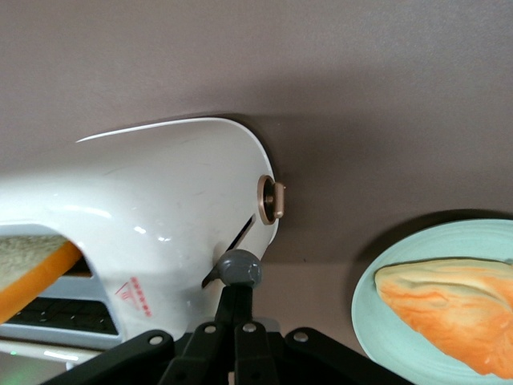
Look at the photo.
the toaster button breadth ... 1 in
the toaster button camera distance ... 6 in
